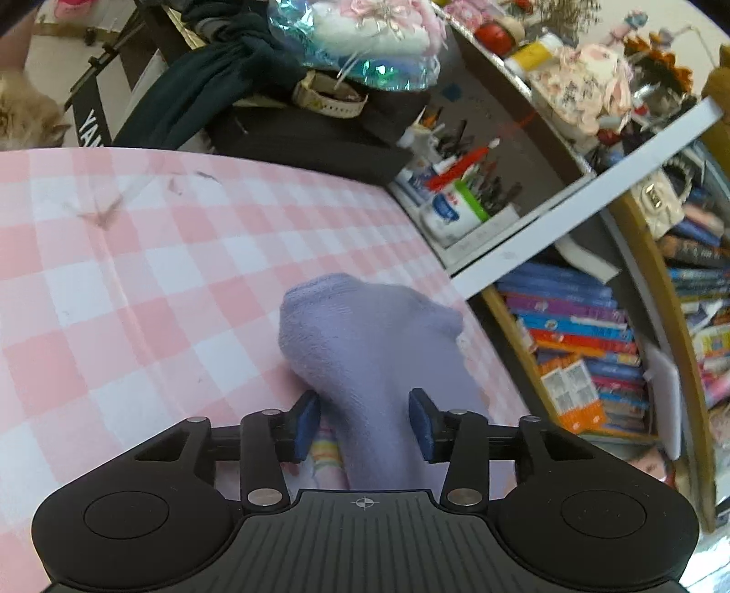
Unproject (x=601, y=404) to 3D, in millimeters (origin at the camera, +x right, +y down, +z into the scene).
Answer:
(421, 160, 491)

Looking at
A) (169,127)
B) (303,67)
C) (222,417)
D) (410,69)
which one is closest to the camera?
(222,417)

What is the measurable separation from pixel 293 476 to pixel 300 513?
0.087 m

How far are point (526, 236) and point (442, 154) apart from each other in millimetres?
281

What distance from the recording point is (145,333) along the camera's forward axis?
4.56 inches

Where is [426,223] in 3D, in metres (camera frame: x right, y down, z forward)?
(0.103, -0.159, 0.567)

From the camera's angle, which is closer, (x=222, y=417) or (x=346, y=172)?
(x=222, y=417)

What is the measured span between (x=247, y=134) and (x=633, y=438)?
814mm

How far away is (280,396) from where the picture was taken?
0.156 metres

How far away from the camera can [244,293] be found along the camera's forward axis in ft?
0.564

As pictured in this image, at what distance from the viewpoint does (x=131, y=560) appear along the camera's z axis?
0.117ft

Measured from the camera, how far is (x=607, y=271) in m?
0.450

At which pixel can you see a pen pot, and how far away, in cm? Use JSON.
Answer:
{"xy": [451, 205], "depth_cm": 54.1}

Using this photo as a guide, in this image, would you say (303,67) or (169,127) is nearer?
(169,127)

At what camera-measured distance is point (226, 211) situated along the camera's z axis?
0.628ft

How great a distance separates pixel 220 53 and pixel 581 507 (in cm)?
39.3

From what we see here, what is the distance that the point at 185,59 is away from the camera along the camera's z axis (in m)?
0.232

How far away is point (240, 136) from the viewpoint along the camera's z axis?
25.4cm
